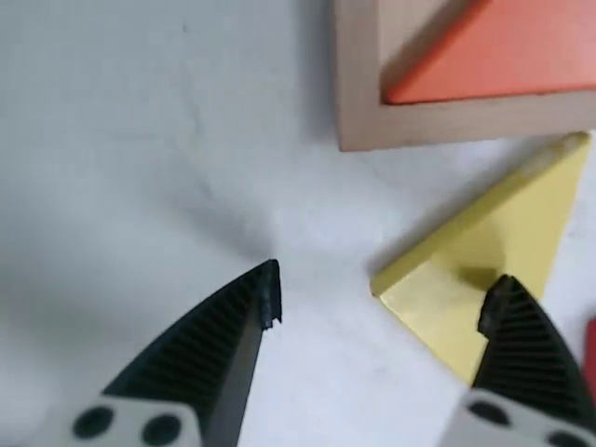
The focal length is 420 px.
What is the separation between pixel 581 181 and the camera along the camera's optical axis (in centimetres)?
11.0

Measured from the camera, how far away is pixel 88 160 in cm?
10.9

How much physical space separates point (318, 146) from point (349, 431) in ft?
0.33

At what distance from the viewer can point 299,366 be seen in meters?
0.14

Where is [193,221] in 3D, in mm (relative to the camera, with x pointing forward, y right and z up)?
(116, -32, 1)

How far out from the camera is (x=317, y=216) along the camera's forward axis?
0.12 metres

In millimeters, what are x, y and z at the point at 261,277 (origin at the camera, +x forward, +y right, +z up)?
(111, -12, -14)

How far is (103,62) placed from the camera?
0.323ft

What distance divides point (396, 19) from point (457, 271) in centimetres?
6.7

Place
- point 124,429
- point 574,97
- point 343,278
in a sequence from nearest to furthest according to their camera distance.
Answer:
point 124,429
point 574,97
point 343,278

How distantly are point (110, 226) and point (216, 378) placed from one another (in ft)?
0.18

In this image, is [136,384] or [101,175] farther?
[101,175]

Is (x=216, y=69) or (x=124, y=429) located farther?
(x=216, y=69)

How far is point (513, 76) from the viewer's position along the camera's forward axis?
0.09 meters

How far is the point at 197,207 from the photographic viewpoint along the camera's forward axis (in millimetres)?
114

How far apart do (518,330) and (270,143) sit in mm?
73

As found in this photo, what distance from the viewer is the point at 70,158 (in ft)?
0.36

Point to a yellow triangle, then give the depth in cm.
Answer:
[484, 244], 11.4 cm
